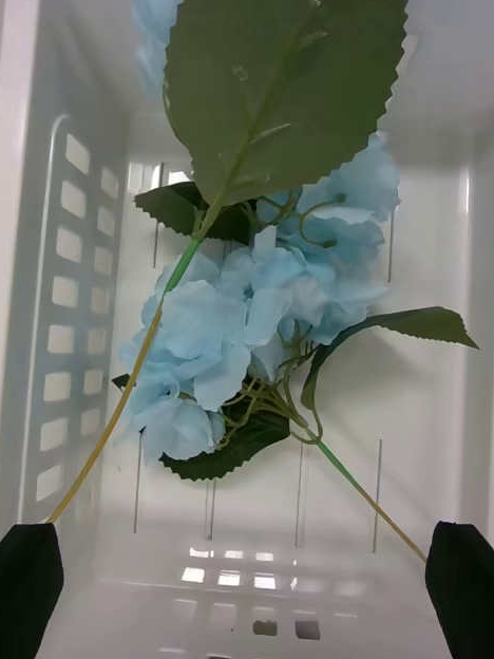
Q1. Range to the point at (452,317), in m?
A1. Around 0.190 m.

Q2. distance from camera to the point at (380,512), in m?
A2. Around 0.265 m.

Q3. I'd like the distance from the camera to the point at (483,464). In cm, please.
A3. Around 24.7 cm.

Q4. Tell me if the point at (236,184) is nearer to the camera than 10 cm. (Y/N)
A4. N.

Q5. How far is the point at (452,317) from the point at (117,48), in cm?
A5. Around 22.5 cm.

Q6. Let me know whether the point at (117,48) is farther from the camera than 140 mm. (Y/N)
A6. Y.

